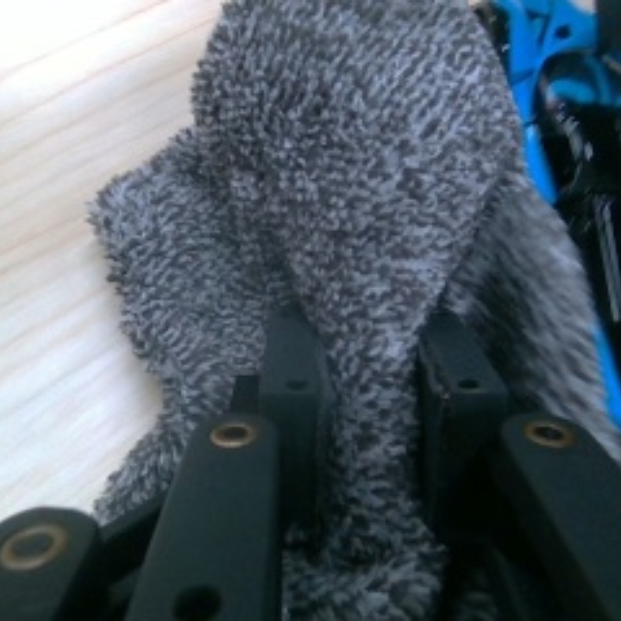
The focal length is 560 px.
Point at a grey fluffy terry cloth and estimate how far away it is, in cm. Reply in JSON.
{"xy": [337, 200], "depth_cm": 7.9}
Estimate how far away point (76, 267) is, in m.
0.122
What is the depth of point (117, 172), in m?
0.132
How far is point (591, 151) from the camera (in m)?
0.123
